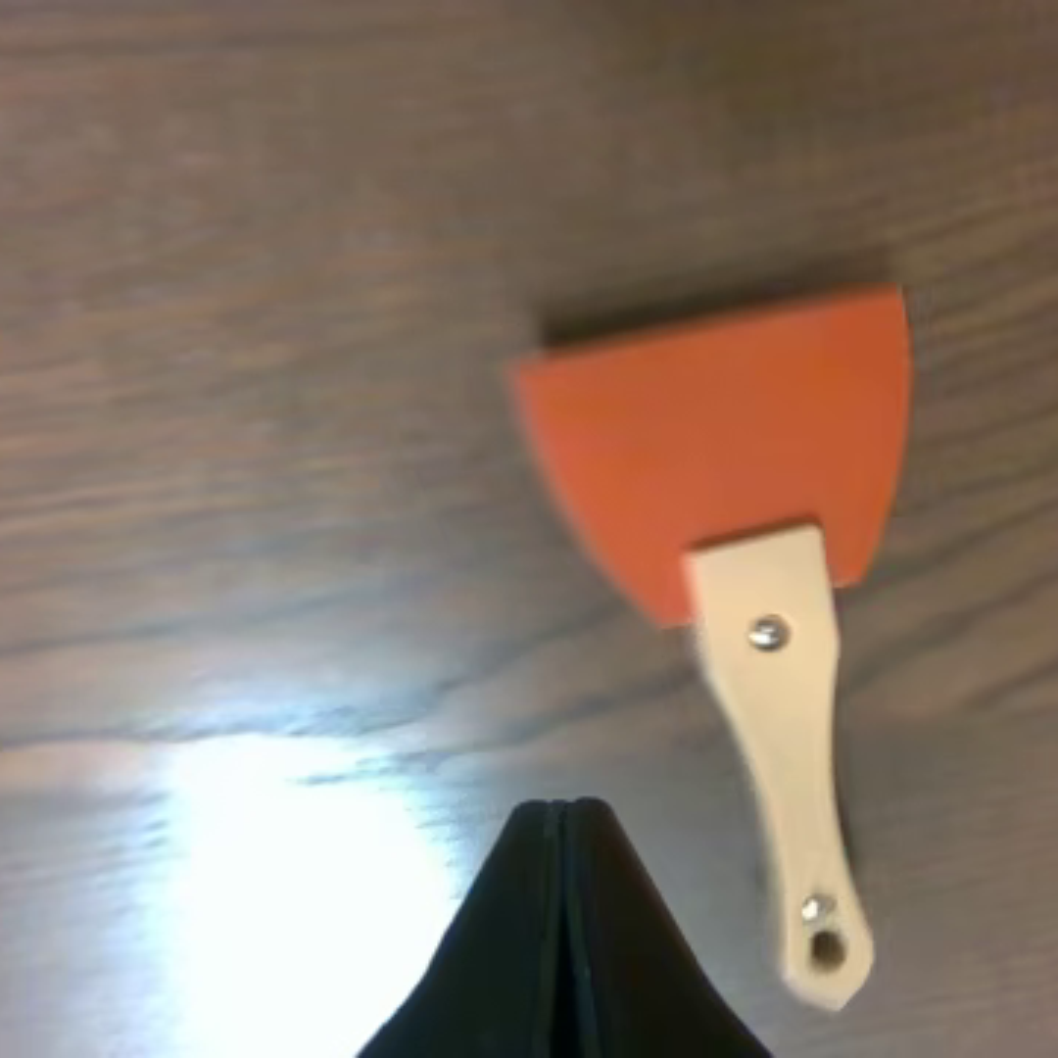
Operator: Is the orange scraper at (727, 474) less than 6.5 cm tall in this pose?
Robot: yes
